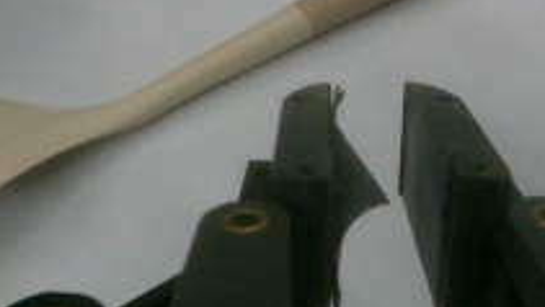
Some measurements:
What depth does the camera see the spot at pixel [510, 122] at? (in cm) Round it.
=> About 18 cm.
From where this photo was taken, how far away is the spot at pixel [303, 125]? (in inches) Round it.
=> About 4 in.
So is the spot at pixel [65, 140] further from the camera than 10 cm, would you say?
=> Yep.
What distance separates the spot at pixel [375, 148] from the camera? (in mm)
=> About 182 mm.
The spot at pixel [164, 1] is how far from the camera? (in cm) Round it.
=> About 23 cm.
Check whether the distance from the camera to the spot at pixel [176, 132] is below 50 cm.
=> Yep.
